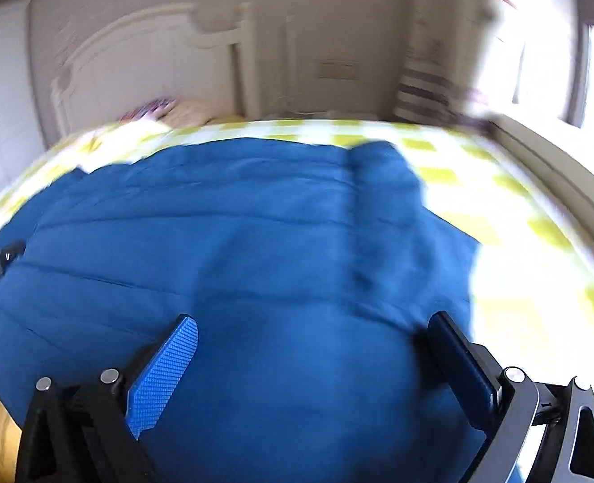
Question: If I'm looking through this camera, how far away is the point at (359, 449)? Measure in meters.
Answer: From where the picture was taken, the point at (359, 449) is about 0.073 meters away.

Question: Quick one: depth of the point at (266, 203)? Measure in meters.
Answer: From the lens, the point at (266, 203) is about 0.168 meters away.

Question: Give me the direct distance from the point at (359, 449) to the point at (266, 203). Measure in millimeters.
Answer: The distance separating the point at (359, 449) and the point at (266, 203) is roughly 139 millimeters.

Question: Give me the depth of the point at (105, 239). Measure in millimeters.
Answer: The point at (105, 239) lies at roughly 152 millimeters from the camera.

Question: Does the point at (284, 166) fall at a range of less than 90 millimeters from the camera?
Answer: no

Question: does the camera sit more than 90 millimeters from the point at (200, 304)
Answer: yes

